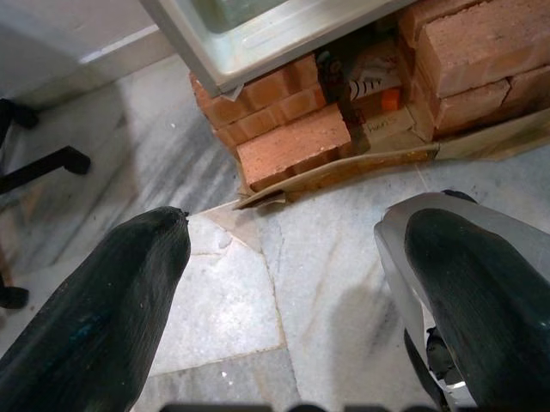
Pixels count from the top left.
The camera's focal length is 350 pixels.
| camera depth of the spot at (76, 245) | 812 mm |
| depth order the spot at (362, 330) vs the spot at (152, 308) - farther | The spot at (362, 330) |
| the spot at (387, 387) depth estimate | 517 mm |
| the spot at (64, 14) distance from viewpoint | 791 mm |
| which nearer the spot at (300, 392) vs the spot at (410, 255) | The spot at (410, 255) |
